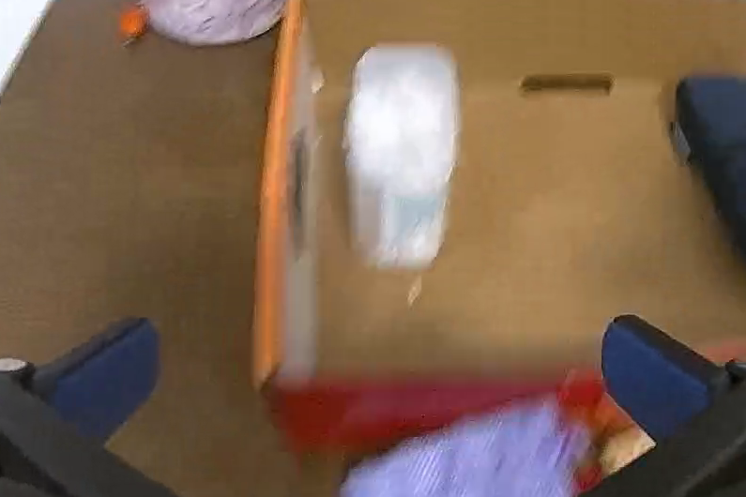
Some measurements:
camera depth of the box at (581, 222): 14 inches
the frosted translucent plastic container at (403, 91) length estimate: 4 inches
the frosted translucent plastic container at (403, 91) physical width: 2 inches
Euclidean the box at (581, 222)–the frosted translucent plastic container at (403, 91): 5 inches
